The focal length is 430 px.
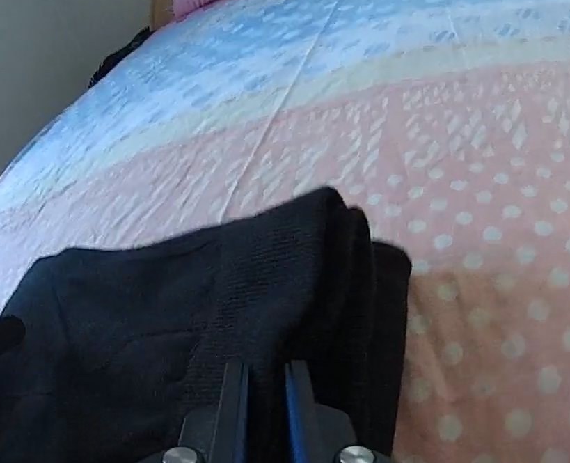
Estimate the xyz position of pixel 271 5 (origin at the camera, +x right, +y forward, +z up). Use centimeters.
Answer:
(-2.4, 89.3, 52.5)

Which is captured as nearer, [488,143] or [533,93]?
[488,143]

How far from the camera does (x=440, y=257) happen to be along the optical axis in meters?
0.189

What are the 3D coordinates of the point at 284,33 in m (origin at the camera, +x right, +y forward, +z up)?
(0.002, 0.641, 0.321)

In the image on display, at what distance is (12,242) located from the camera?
483mm

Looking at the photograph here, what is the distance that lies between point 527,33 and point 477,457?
413 millimetres

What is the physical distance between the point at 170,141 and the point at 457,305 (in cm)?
38.3

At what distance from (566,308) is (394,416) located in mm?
82

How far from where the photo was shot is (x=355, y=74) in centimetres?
41.0

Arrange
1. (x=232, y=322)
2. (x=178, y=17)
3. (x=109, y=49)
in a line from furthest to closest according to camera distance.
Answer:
(x=109, y=49)
(x=178, y=17)
(x=232, y=322)

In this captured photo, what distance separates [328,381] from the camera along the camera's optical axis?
0.424ft

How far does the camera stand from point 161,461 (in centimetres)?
6.9

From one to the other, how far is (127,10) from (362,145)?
6.864ft

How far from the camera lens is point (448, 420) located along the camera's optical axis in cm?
13.3

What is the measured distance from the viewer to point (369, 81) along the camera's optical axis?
38.6 centimetres

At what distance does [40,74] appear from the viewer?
175.1 cm

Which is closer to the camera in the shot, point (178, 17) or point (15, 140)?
point (178, 17)
